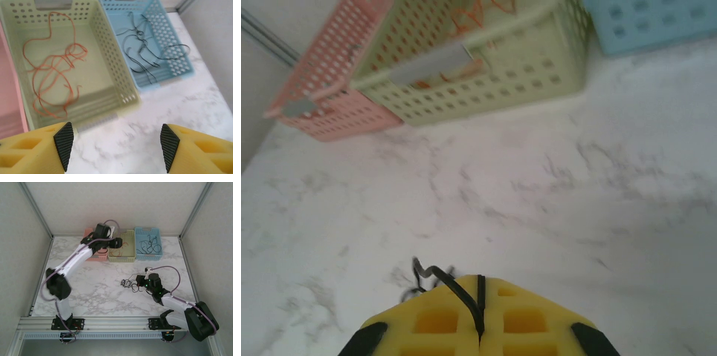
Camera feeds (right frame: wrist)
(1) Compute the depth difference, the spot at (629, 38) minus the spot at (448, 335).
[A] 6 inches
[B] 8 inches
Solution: A
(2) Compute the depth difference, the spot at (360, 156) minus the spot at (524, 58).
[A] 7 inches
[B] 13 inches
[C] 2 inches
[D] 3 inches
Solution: A
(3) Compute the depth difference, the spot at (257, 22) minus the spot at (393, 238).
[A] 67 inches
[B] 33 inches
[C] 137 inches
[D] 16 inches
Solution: D
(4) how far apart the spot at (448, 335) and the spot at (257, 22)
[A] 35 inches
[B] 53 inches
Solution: A
